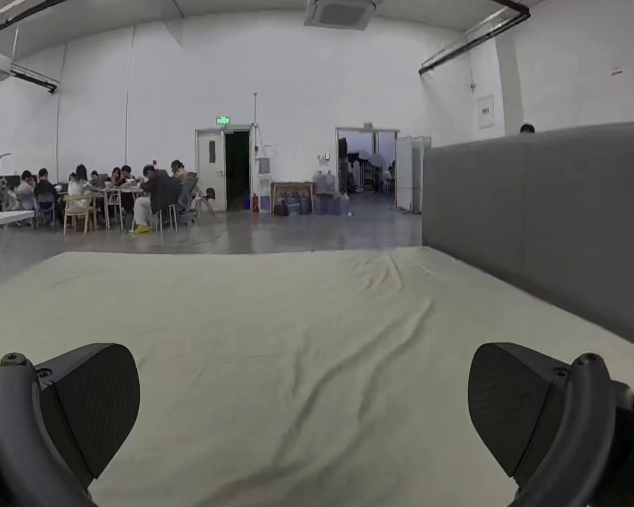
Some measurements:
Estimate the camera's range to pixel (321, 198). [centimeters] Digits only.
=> 671
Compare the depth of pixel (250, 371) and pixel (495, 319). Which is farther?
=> pixel (495, 319)
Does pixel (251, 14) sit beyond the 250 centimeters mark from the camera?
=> Yes
